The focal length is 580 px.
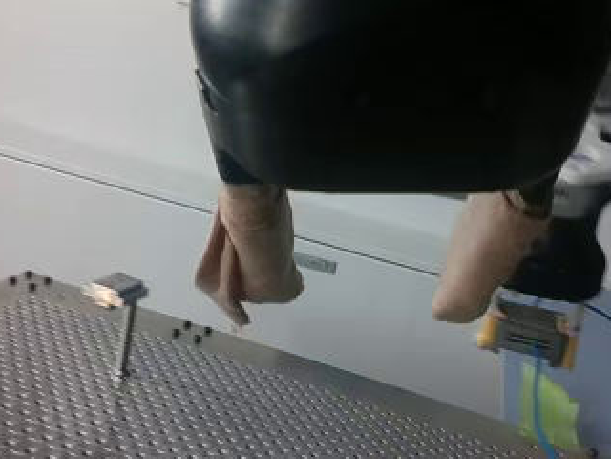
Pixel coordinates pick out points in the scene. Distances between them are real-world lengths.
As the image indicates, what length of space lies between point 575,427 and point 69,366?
0.623 meters

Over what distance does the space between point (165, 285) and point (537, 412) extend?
84.7 centimetres

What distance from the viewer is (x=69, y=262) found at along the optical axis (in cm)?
134.4

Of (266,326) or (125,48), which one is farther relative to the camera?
(125,48)

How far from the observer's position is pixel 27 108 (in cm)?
148.7

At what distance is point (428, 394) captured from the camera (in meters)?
1.177

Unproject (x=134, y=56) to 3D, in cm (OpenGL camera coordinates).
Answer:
(-39.4, 40.0, -138.8)

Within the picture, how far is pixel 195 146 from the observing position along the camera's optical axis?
4.577 ft

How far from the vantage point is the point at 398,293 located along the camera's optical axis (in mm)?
1159

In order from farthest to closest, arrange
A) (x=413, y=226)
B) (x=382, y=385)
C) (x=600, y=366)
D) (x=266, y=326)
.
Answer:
(x=413, y=226) > (x=266, y=326) > (x=600, y=366) > (x=382, y=385)

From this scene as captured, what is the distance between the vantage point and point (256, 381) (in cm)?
66.9

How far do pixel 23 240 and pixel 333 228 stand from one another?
2.317 feet

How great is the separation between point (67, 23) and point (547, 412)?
4.323ft

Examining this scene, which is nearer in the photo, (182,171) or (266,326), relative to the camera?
(266,326)

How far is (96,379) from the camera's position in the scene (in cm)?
61.5

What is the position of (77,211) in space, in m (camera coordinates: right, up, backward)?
(-0.499, 0.039, -1.310)

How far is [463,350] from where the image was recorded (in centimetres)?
114.2

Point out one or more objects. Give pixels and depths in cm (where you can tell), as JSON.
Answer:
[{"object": "connector", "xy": [526, 339]}, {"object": "table", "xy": [42, 389], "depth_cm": 58.0}]
